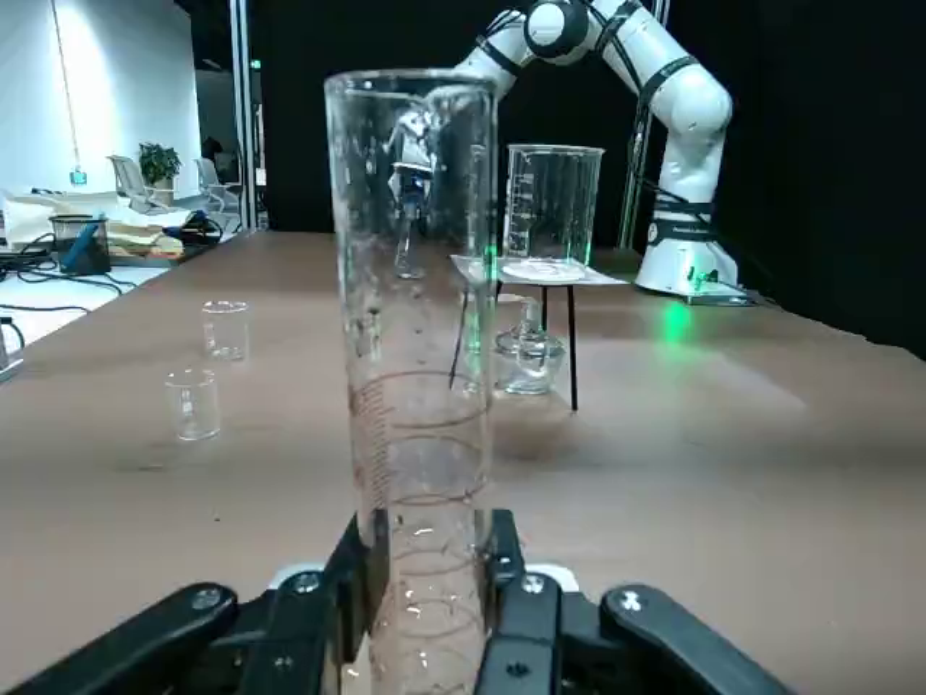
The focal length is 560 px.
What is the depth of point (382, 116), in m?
0.101
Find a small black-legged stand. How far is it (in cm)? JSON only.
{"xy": [573, 390], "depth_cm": 56.7}
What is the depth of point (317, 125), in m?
1.578
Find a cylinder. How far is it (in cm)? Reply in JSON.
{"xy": [413, 155], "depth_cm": 10.3}
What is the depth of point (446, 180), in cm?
10.5
